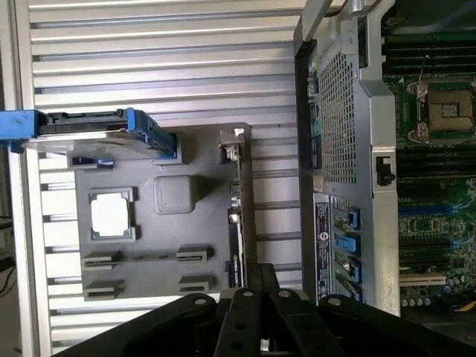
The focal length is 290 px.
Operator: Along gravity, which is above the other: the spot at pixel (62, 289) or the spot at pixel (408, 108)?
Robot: The spot at pixel (408, 108).
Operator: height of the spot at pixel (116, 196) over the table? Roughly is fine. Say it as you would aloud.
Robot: Two centimetres.
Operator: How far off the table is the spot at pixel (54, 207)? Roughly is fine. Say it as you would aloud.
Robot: Zero centimetres.
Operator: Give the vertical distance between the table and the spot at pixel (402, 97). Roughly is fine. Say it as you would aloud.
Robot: Two centimetres.
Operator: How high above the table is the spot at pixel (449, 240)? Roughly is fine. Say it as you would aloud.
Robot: Two centimetres.
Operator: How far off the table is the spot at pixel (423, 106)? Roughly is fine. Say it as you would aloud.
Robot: Two centimetres.
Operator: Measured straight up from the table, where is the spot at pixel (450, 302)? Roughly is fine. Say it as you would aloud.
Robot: Four centimetres.
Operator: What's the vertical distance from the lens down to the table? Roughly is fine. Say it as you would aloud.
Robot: Thirty-six centimetres.
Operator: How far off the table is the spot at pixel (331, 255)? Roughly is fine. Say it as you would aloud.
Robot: Two centimetres.
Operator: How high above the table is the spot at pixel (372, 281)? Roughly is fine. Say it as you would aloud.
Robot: Seventeen centimetres.
